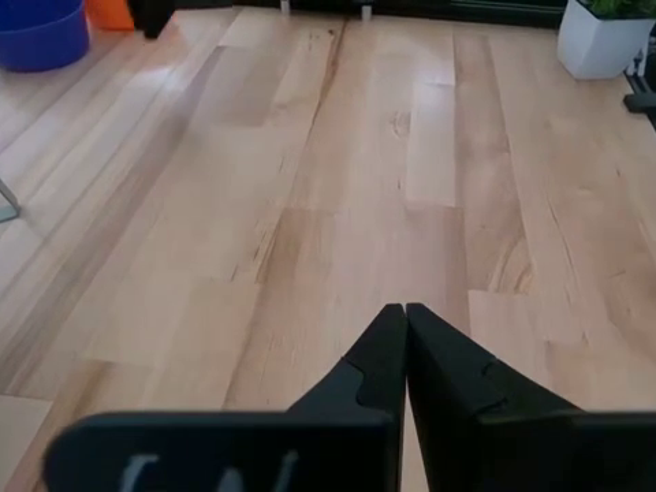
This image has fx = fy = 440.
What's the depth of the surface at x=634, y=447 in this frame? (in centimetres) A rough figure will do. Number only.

3

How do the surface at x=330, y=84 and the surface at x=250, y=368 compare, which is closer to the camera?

surface at x=250, y=368

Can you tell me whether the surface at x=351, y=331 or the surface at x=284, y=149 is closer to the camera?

surface at x=351, y=331

